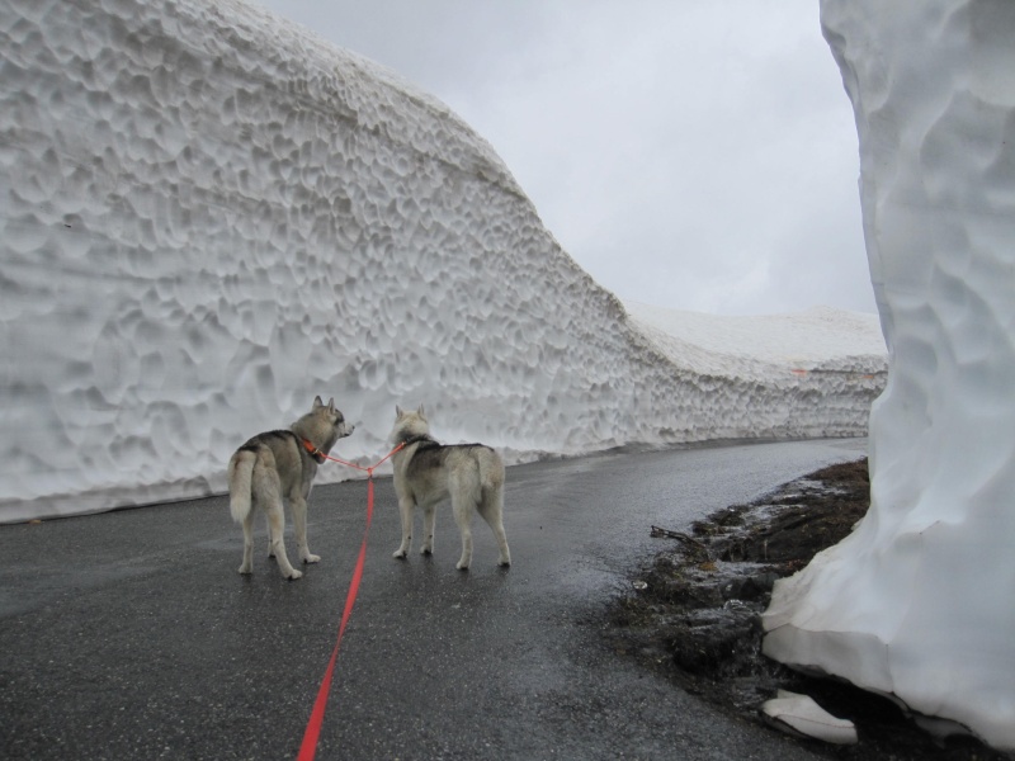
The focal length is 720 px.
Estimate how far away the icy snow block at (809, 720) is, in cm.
266.4
